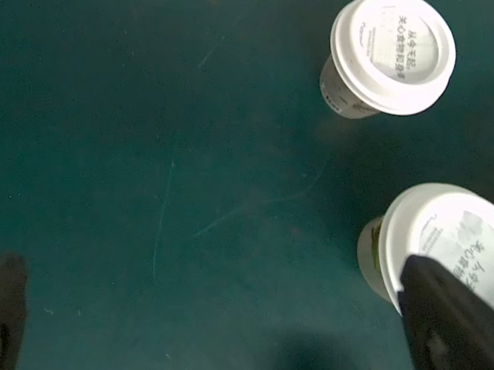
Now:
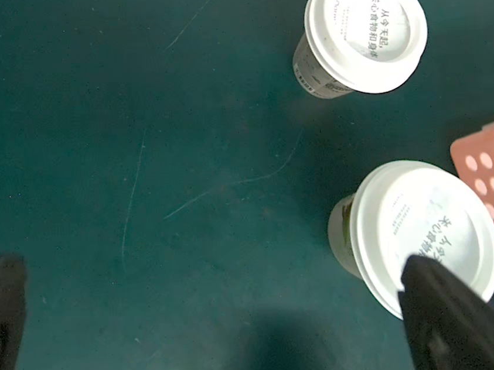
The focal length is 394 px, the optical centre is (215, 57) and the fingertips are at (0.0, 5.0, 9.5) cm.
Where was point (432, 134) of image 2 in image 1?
[462, 157]
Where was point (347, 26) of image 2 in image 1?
[374, 47]
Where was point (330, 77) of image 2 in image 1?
[356, 98]
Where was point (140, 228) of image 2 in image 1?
[170, 245]
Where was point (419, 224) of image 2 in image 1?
[450, 248]
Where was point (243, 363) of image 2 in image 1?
out of view
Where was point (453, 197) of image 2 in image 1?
[486, 222]
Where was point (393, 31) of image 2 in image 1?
[420, 52]
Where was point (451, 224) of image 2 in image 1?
[484, 250]
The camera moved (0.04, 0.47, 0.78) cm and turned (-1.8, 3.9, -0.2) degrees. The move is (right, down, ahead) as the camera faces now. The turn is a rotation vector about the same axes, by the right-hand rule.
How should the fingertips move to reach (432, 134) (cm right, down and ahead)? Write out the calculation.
Same point in image 1: (462, 157)
Lens distortion: small
Corrected for the turn = (462, 157) rotated by (1.8, -3.9, 0.2) degrees = (424, 141)
Parallax in x = 424 - 432 = -8 px, too small to triangulate
Depth by eye ≈ 29.3 cm
Right of the camera ≈ 16.2 cm
Down from the camera ≈ 5.4 cm
Offset = (right, down, depth) - fingertips = (16.2, 5.4, 29.3) - (0.0, 5.0, 9.5) = (16.2, 0.4, 19.8) cm
Between the fingers? no
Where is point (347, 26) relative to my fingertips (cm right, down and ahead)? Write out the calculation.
Same point in image 1: (374, 47)
Lens distortion: small, but non-square pixels can throw off triangulation
Depth by eye ≈ 24.0 cm
Right of the camera ≈ 8.1 cm
Down from the camera ≈ -1.7 cm
Offset = (right, down, depth) - fingertips = (8.1, -1.7, 24.0) - (0.0, 5.0, 9.5) = (8.1, -6.7, 14.5) cm
Between the fingers? no
